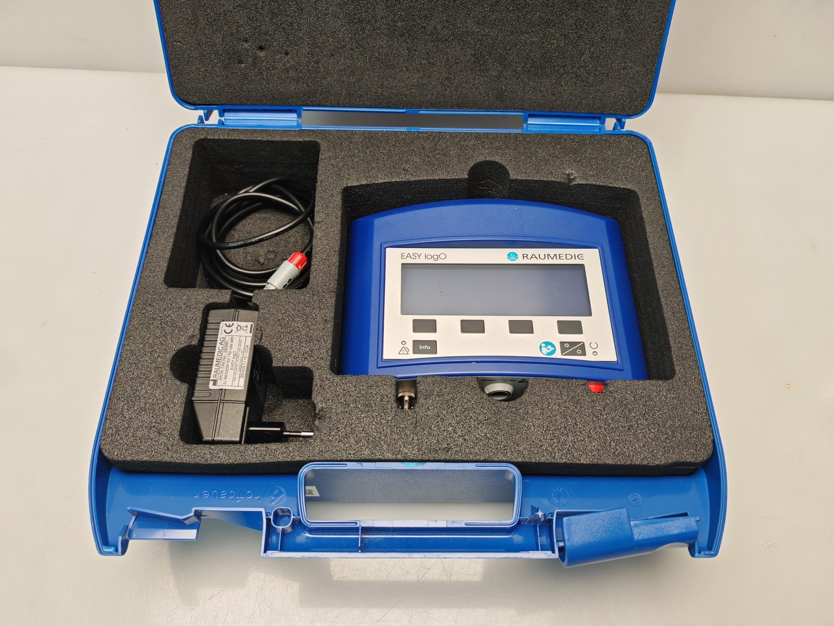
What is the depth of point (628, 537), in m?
0.36
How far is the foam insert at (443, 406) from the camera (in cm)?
48.2
